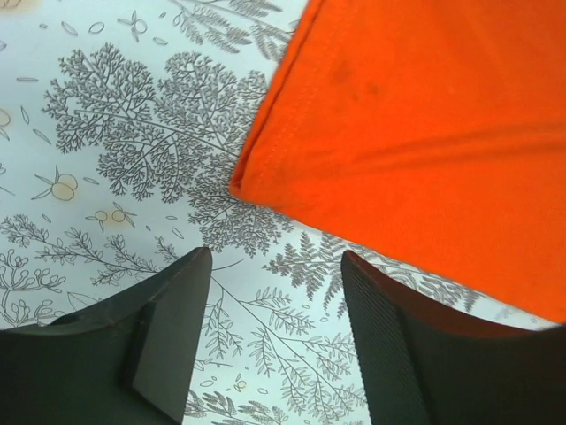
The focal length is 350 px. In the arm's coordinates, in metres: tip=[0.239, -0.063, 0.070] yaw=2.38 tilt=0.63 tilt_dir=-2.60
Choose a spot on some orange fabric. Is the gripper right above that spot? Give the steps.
Orange fabric: at (408, 136)
Spot straight below the gripper: (255, 221)
Offset right in the image: about 0.090 m
Offset up in the image: about 0.048 m
Image right, in the arm's axes = (cos(yaw), sin(yaw)) = (cos(2.38), sin(2.38)) = (-0.724, 0.690)
Image up, in the arm's axes = (-sin(yaw), cos(yaw)) = (-0.690, -0.724)
Move = offset right * image right + offset up * image up = 0.090 * (-0.724, 0.690) + 0.048 * (-0.690, -0.724) = (-0.098, 0.027) m
Target = tip + move = (0.239, -0.063) + (-0.098, 0.027) = (0.141, -0.036) m
Distance to move = sqrt((-0.098)^2 + 0.027^2) = 0.102 m
Lined up (within 0.02 m)? 0.102 >= 0.02, so no
